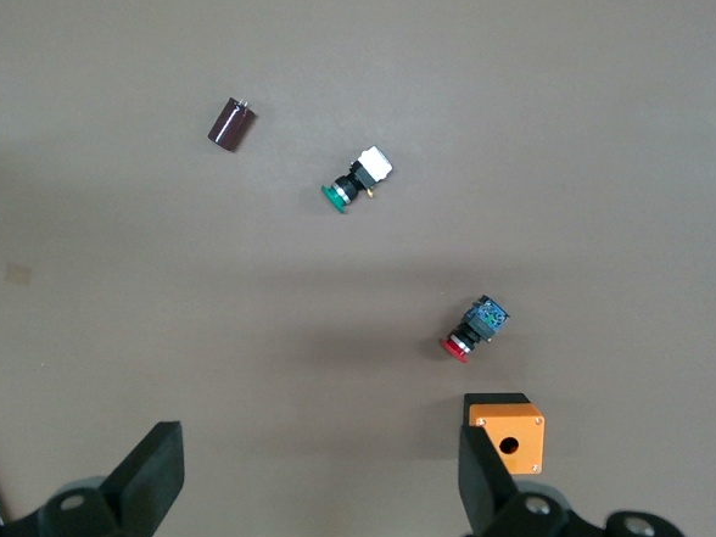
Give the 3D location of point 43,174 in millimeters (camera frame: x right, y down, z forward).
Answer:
(-367, -109, 541)

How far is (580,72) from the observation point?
0.522 metres

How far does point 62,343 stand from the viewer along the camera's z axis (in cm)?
57.6

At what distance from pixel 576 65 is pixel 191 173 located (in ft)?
1.484

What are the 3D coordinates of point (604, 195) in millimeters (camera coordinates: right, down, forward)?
(287, -85, 546)

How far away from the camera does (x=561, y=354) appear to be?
0.578 meters

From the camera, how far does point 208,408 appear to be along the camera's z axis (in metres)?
0.591

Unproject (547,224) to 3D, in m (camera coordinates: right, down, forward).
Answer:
(0.222, -0.051, 0.552)

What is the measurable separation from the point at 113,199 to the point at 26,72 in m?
0.167

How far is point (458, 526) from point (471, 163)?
46.6cm

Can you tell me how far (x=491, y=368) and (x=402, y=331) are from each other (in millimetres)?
120

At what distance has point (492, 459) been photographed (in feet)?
0.414

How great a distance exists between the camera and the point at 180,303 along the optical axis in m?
0.568

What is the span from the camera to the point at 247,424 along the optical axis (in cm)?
59.4

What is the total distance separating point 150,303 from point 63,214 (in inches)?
5.66

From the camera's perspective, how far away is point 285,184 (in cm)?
54.3

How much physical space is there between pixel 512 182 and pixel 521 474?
0.340m

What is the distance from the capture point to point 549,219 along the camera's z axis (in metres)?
0.550

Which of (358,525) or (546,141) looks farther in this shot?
(358,525)

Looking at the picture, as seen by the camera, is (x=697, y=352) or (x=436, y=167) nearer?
(x=436, y=167)

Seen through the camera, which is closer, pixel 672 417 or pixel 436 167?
pixel 436 167
